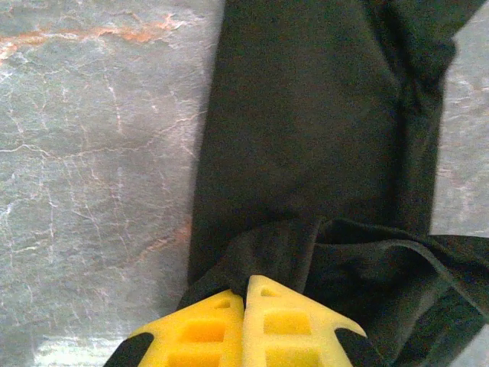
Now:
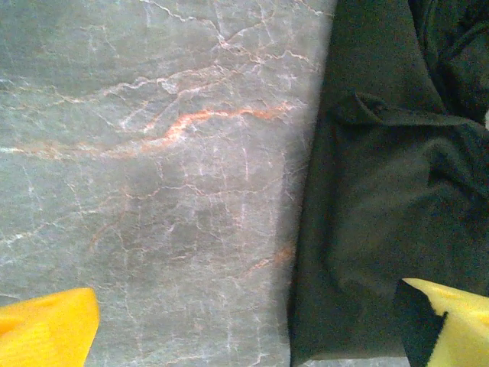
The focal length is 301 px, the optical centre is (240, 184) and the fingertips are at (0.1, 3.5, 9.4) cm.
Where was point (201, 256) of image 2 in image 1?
[63, 244]
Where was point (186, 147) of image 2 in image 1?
[13, 88]
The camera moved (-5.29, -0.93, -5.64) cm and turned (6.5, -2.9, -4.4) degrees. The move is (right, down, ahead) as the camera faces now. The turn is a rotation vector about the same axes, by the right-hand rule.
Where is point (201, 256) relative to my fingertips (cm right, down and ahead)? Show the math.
Match in image 1: (63, 244)
Lens distortion: small
Without the rotation = (63, 244) rotated by (-6.5, 2.9, 4.4) degrees = (73, 265)
Disparity in x = 73 - 201 = -128 px
Pixels from centre = 73 - 240 = -167 px
Depth = (focal length * move right - pixels from centre * move ahead) / disparity = (301 * (-5.29) - (-167) * (-5.64)) / (-128) = (-1592.29 - 941.88) / (-128) = -2534.17 / (-128) = 19.8 cm
Right of the camera = (x - centre x) * depth / focal length = (201 - 240) * 19.8 / 301 = -2.6 cm
Down from the camera = (y - centre y) * depth / focal length = (256 - 184) * 19.8 / 301 = 4.7 cm
Offset = (right, down, depth) - fingertips = (-2.6, 4.7, 19.8) - (0.1, 3.5, 9.4) = (-2.7, 1.2, 10.4) cm
If I closed now, would that point be between the fingertips? no
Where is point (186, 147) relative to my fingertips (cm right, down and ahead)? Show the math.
Match in image 1: (13, 88)
Lens distortion: small
Without the rotation = (13, 88) rotated by (-6.5, 2.9, 4.4) degrees = (49, 112)
Disparity in x = 49 - 186 = -137 px
Pixels from centre = 49 - 240 = -191 px
Depth = (focal length * move right - pixels from centre * move ahead) / disparity = (301 * (-5.29) - (-191) * (-5.64)) / (-137) = (-1592.29 - 1077.24) / (-137) = -2669.53 / (-137) = 19.5 cm
Right of the camera = (x - centre x) * depth / focal length = (186 - 240) * 19.5 / 301 = -3.5 cm
Down from the camera = (y - centre y) * depth / focal length = (147 - 184) * 19.5 / 301 = -2.4 cm
Offset = (right, down, depth) - fingertips = (-3.5, -2.4, 19.5) - (0.1, 3.5, 9.4) = (-3.6, -5.9, 10.1) cm
If I closed now, would that point be between the fingertips? no
